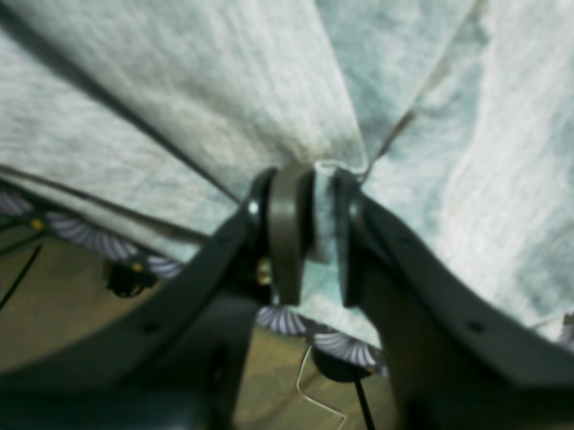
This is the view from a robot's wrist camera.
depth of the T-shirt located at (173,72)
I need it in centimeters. 11.3 centimeters.
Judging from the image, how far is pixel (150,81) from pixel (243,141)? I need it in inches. 1.5 inches.
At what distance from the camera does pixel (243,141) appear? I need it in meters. 0.113 meters.
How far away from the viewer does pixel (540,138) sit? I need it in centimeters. 11.6 centimeters.
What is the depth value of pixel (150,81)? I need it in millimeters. 117 millimeters.
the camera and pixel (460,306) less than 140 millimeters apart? Yes.
